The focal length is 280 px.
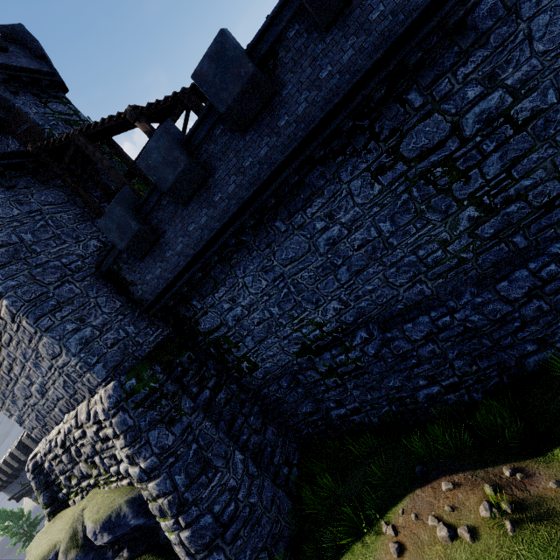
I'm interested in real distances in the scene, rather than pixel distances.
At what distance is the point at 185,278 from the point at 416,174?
27.8 ft

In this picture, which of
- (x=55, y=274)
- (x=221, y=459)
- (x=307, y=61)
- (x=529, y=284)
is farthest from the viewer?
(x=55, y=274)

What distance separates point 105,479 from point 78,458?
1.70m

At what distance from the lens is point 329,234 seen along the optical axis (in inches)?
361

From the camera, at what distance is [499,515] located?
566 cm

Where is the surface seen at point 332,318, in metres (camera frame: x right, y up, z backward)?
(1.98, -1.46, -10.48)

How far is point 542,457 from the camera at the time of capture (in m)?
6.55

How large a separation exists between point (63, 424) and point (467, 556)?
14.6 metres

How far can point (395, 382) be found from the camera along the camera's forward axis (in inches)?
391

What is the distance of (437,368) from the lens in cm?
939

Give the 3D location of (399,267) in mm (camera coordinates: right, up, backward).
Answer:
(3889, 413, -9117)

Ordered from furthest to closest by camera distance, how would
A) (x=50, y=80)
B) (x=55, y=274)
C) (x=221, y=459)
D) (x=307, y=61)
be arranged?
(x=50, y=80)
(x=55, y=274)
(x=221, y=459)
(x=307, y=61)

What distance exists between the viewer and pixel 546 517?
531 cm

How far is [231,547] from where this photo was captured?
830 centimetres

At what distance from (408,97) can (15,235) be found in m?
13.5

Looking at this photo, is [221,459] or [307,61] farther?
[221,459]

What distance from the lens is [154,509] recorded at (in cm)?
884

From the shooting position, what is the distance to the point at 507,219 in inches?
310

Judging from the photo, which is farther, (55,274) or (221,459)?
(55,274)

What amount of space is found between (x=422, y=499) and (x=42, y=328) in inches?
484

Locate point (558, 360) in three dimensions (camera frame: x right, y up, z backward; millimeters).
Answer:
(7274, -2113, -7309)

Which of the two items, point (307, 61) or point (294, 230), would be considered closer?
point (307, 61)

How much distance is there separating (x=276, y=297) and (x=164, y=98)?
26.1ft
